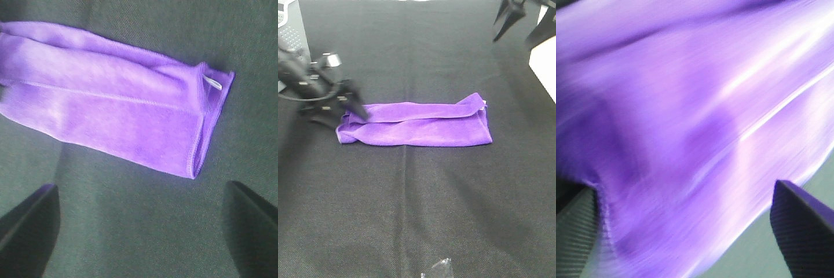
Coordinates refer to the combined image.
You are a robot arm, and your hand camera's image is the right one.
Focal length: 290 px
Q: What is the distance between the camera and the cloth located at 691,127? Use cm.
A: Around 12.9 cm.
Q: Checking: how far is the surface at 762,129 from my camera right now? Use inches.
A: Approximately 6.3 in.
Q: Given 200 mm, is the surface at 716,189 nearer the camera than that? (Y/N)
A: Y
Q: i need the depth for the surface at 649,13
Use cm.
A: Roughly 10.6 cm from the viewpoint.
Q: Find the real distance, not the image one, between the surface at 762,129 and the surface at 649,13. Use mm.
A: About 87 mm, straight-line.
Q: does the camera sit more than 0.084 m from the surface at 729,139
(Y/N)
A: Y
